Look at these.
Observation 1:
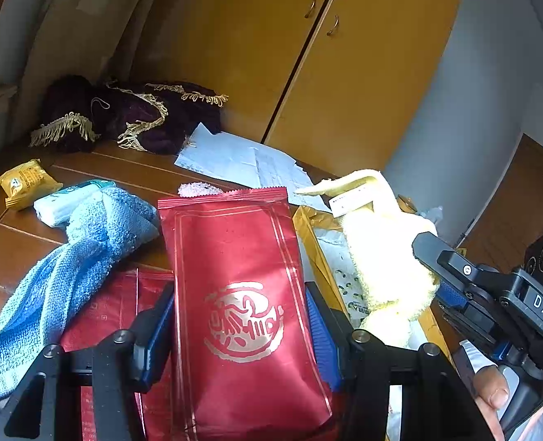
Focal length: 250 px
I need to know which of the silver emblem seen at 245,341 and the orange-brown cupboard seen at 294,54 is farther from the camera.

It's the orange-brown cupboard.

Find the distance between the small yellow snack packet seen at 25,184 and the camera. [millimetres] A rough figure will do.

About 151 mm.

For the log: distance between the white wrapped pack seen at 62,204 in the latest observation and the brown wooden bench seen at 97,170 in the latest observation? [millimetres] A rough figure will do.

About 137 mm, straight-line.

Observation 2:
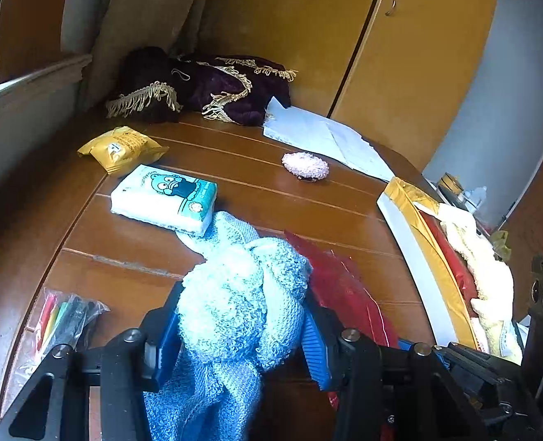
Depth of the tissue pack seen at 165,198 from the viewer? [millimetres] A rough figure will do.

The camera is 169 mm from the tissue pack seen at 165,198.

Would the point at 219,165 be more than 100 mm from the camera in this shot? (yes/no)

yes

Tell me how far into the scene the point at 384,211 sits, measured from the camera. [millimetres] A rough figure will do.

It's about 312 mm away.

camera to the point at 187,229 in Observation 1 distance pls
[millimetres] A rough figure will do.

The depth is 107 mm.

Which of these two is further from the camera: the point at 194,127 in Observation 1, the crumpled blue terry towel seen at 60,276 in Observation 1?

The point at 194,127 in Observation 1, by depth.

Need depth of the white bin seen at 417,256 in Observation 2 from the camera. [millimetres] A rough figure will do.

Estimated at 239 mm.

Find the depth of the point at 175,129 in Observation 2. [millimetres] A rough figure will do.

Maybe 303 mm.

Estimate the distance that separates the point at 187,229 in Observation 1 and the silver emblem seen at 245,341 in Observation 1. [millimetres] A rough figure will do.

53 mm or so.

